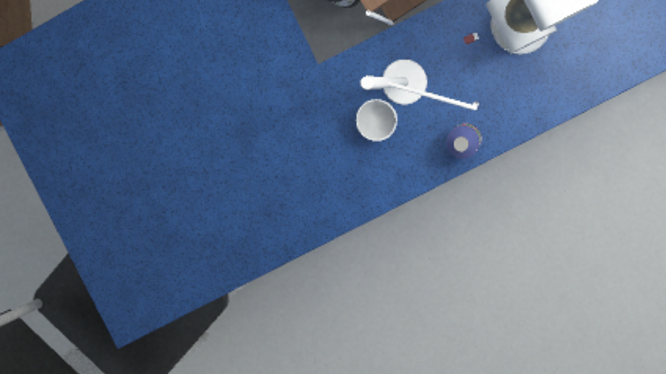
(1) How far is the cup located at (376, 120) away from point (530, 349)? A rough figure will do. Tell me briefly.
Solution: Looks like 1.1 meters.
(2) Which lies at the greater depth: point (530, 349) or the cup located at (376, 120)? Answer in a sentence.
Solution: That's point (530, 349).
(3) How much distance separates the camera from point (536, 46)? A rough figure will do. Answer in a sentence.
Solution: It's about 1.5 meters away.
(4) Point (341, 3) and point (464, 189): which one is nearer to the camera? Answer in a sentence.
Solution: Point (341, 3) is in front.
(5) camera to point (453, 137) distance pls
A rough figure will do. Tell me briefly.
Solution: Roughly 1.5 meters.
(6) point (406, 319) or point (362, 128) nearer to camera
Tell me briefly.
Solution: Point (362, 128), it seems.
(7) Measure the straight-line distance from point (536, 46) to point (464, 189). A rough figure will do. Tell me briefly.
Solution: Approximately 0.9 meters.
